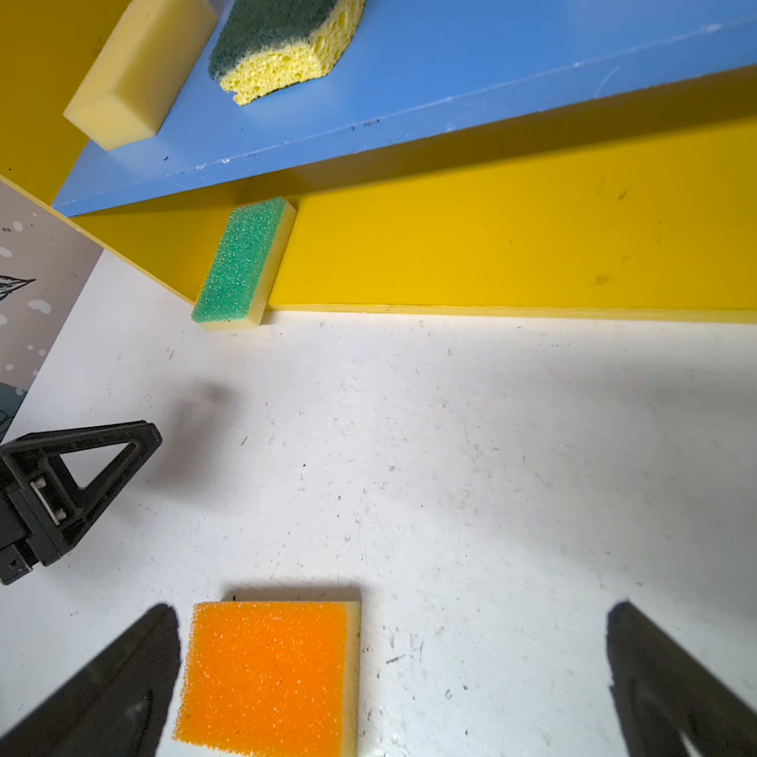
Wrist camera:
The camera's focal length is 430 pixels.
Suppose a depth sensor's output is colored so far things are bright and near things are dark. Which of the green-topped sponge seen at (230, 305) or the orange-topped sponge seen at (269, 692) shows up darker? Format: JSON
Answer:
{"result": "the orange-topped sponge"}
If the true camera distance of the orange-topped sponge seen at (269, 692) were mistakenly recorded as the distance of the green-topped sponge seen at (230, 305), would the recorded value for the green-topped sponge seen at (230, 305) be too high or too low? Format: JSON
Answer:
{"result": "too low"}
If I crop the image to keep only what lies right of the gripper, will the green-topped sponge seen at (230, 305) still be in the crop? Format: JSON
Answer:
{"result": "no"}
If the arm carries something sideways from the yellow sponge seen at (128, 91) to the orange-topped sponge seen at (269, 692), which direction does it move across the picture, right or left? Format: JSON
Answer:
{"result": "right"}
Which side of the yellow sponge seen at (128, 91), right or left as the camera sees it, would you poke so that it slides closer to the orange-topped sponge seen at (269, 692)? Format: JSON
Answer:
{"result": "left"}
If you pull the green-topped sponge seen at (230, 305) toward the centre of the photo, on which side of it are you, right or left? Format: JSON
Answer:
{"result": "right"}
